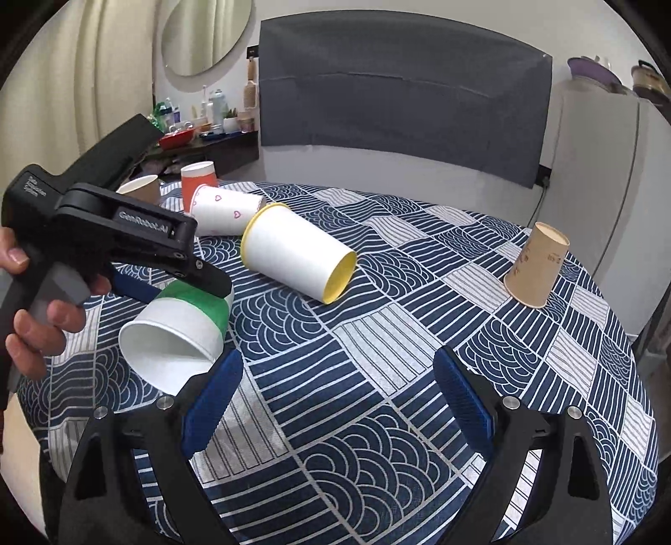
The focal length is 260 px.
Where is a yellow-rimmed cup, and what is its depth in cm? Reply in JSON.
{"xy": [283, 247], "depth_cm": 21.8}
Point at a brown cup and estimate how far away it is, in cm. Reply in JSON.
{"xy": [529, 281], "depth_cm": 23.3}
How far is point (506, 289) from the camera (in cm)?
26.6
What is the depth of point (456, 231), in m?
0.38
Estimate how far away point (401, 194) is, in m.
0.96
